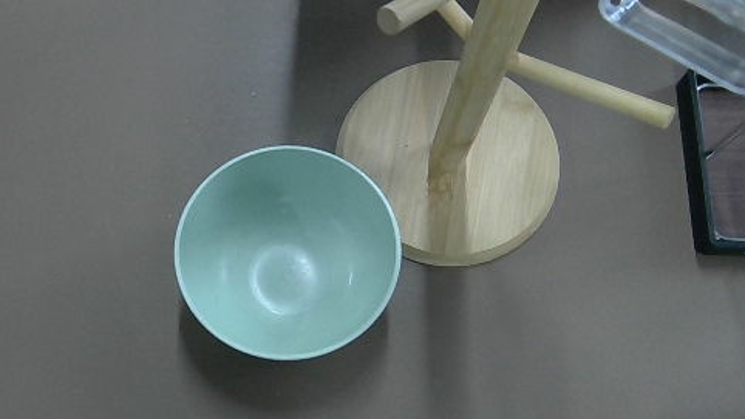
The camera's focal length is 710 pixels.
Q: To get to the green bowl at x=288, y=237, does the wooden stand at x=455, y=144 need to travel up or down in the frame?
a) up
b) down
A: b) down
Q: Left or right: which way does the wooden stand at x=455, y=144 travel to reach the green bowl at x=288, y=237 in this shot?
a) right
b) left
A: b) left
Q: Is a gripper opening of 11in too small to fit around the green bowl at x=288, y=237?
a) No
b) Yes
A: a) No
